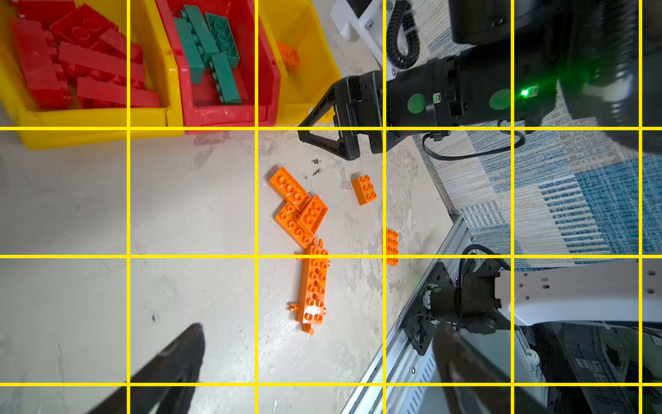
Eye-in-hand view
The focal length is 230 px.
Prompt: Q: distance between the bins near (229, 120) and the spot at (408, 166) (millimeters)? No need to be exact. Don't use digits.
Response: four hundred fifty millimetres

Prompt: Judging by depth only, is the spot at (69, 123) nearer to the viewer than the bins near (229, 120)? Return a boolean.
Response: true

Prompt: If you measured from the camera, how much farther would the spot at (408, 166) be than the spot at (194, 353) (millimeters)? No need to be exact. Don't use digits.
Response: five hundred two millimetres

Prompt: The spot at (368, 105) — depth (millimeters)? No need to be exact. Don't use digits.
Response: two hundred three millimetres

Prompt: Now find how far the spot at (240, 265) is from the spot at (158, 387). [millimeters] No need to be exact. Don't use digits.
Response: two hundred thirty-six millimetres

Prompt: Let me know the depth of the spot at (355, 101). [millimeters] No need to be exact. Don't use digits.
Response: two hundred nine millimetres

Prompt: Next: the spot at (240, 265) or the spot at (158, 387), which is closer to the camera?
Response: the spot at (158, 387)

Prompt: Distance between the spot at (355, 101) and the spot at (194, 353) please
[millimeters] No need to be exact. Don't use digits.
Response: two hundred millimetres

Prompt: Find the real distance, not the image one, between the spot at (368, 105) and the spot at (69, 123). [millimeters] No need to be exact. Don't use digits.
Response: two hundred sixty millimetres

